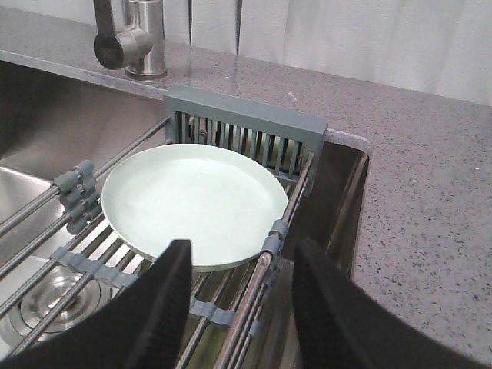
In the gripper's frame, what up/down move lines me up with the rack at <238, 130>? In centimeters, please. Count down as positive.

4.0

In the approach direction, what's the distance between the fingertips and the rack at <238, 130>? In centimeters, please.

33.2

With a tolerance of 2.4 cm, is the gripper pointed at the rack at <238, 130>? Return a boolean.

False

